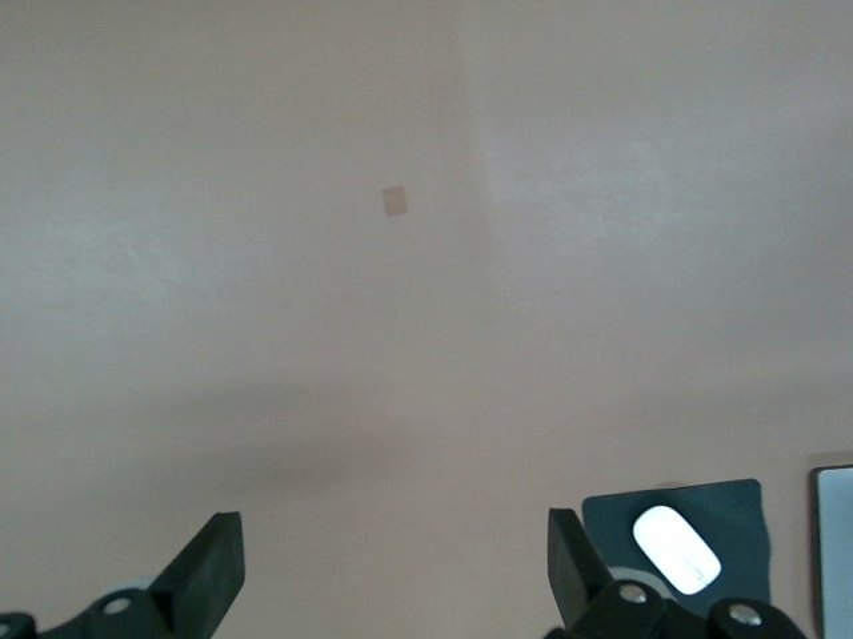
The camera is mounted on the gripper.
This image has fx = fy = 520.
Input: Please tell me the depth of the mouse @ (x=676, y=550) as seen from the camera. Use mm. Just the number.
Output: 569
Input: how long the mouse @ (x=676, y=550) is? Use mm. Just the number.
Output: 106
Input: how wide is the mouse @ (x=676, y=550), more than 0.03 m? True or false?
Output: true
